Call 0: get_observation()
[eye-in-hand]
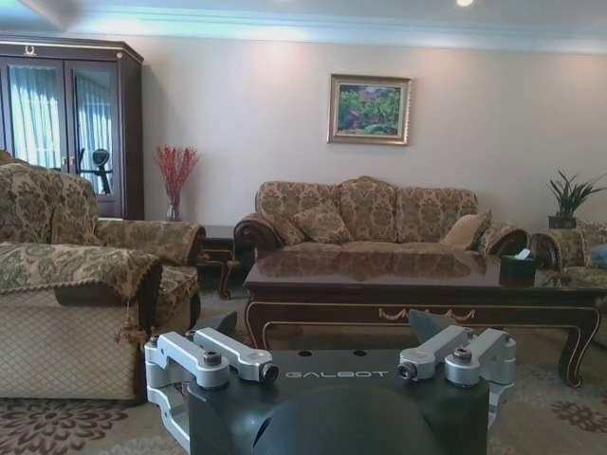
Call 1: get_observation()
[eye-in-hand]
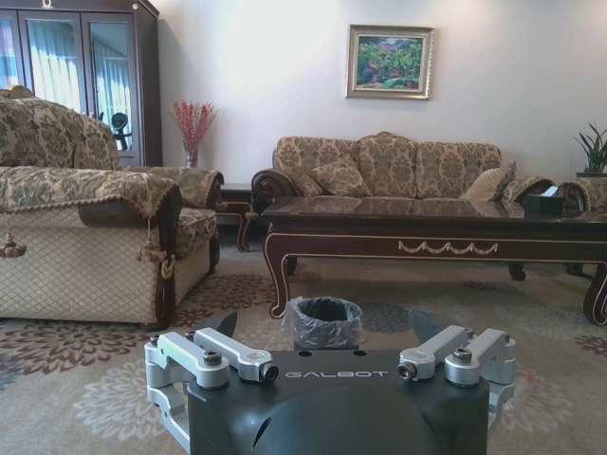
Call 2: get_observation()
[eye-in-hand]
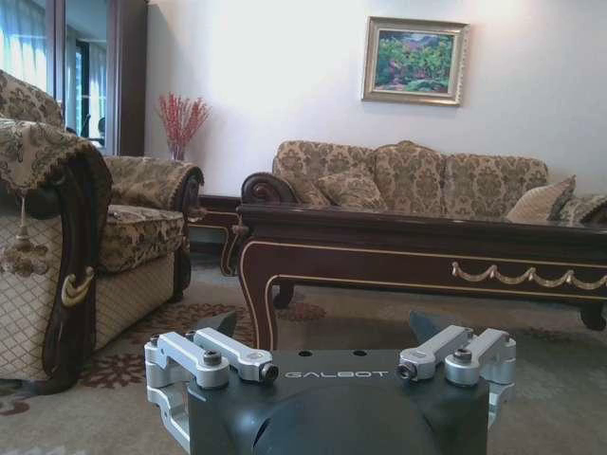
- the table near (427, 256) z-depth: 1.1 meters
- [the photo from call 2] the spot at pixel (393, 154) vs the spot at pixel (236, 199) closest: the spot at pixel (236, 199)
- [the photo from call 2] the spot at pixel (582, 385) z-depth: 1.2 meters
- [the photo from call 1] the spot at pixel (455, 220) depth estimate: 1.7 meters
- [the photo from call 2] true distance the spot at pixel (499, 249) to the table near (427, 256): 0.2 meters
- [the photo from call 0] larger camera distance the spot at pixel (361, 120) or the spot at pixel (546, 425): the spot at pixel (361, 120)
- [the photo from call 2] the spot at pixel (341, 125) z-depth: 3.1 meters
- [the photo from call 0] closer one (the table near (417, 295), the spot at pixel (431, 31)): the table near (417, 295)
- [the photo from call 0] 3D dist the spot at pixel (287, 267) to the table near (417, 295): 0.7 meters
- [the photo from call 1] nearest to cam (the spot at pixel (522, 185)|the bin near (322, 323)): the bin near (322, 323)
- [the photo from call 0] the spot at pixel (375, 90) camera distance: 3.6 meters
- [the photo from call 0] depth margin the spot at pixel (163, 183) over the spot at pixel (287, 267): 1.7 meters
